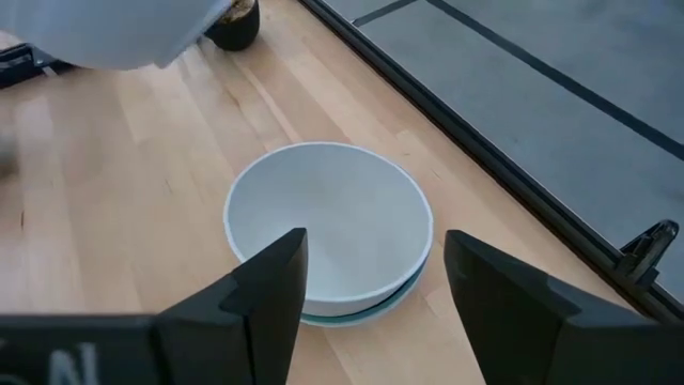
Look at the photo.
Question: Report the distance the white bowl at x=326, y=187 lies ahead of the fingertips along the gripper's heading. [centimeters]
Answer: 19.5 cm.

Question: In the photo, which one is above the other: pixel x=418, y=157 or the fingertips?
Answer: Pixel x=418, y=157.

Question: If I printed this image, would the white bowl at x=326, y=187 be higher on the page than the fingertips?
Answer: Yes.

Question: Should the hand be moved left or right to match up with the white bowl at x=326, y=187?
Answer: Left.

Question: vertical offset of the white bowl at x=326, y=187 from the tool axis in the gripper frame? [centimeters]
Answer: Down 5.0 cm.

